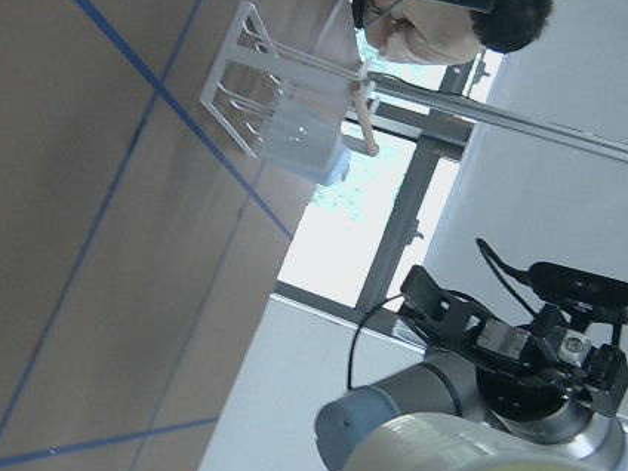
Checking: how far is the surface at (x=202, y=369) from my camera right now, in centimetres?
It's 116.2 centimetres away.
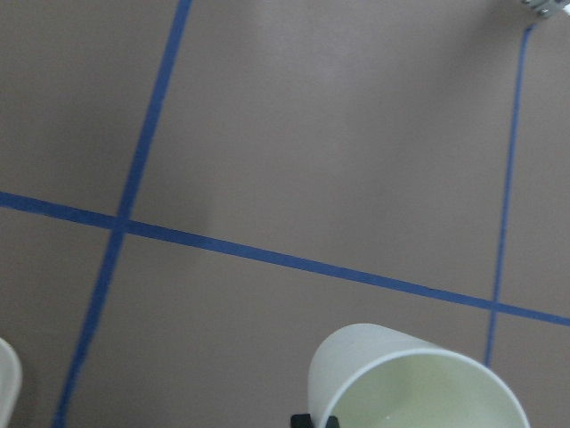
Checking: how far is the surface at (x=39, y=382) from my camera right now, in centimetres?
It's 28.1 centimetres away.
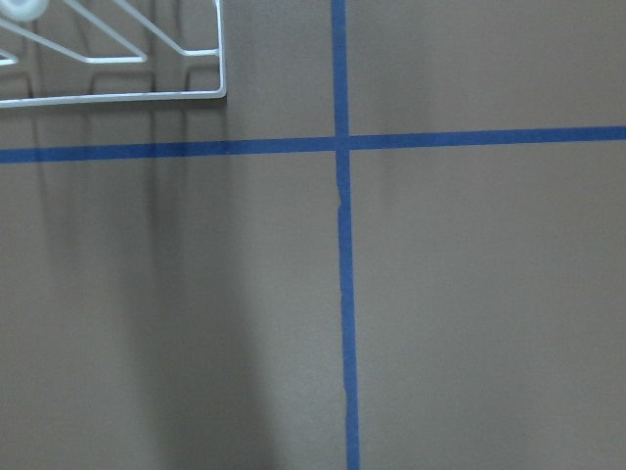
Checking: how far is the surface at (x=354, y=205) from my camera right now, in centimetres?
It's 32.8 centimetres away.
